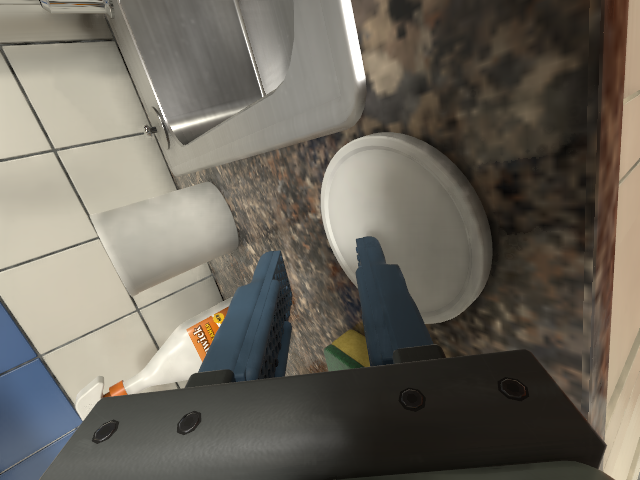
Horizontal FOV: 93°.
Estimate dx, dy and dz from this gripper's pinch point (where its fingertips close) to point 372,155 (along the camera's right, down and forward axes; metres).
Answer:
(0.026, -0.059, 0.007)

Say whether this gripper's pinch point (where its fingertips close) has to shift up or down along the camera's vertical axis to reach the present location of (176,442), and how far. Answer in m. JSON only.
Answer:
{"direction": "down", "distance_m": 0.023}

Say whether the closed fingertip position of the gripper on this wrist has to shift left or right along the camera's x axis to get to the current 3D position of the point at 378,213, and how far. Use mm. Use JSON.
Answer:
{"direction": "right", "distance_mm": 32}

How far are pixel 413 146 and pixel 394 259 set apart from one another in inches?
2.68

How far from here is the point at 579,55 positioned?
0.091m

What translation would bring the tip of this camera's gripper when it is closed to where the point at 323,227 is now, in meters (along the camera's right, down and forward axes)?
(0.001, -0.024, 0.085)

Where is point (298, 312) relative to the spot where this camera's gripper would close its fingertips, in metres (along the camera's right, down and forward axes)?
(-0.026, 0.070, 0.198)

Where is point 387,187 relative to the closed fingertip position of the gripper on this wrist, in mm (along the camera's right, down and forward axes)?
(35, -42, 8)

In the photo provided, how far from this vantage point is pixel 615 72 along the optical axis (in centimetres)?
9.7

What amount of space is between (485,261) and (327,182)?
0.104 meters

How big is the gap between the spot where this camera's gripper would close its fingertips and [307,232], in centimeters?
11.0

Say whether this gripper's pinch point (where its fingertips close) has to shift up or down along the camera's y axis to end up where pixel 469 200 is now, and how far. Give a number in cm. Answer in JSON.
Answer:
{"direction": "up", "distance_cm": 3.1}

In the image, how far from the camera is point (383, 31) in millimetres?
136

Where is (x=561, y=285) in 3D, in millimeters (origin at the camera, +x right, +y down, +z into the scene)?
(96, 18, 120)

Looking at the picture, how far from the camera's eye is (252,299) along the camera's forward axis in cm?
11.1

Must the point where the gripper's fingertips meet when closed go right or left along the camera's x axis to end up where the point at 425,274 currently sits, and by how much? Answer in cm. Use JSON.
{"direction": "right", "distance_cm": 5.6}

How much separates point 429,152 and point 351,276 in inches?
4.30

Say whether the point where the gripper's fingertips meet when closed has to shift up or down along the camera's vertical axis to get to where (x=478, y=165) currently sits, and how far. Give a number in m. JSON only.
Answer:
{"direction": "up", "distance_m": 0.046}

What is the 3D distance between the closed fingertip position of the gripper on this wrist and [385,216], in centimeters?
4.8

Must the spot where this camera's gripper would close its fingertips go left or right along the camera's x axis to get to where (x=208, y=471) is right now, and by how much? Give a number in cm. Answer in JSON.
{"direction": "left", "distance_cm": 2.0}
